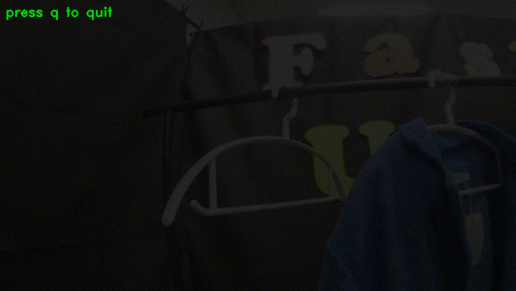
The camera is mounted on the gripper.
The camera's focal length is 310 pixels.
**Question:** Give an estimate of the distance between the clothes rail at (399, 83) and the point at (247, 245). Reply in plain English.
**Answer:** Around 0.879 m.

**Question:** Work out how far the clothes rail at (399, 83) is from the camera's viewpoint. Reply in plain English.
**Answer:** Looks like 0.450 m.

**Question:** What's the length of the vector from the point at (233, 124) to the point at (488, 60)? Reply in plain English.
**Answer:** The distance is about 1.263 m.

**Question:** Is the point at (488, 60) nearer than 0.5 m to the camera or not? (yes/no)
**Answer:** no

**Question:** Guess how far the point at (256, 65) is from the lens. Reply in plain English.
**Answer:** Close to 1.370 m.

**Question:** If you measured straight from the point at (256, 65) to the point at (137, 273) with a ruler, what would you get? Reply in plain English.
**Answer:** My estimate is 1.100 m.

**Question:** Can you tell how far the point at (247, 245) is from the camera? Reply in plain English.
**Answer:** Close to 1.083 m.

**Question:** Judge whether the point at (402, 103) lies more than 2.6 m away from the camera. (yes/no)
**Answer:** no

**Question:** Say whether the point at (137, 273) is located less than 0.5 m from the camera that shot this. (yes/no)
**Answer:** no

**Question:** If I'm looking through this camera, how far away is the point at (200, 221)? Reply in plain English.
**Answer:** Roughly 1.140 m from the viewpoint.

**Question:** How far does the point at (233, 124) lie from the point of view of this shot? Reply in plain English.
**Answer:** About 1.268 m.

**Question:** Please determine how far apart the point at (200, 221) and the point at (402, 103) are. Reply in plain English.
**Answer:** Just about 0.978 m.

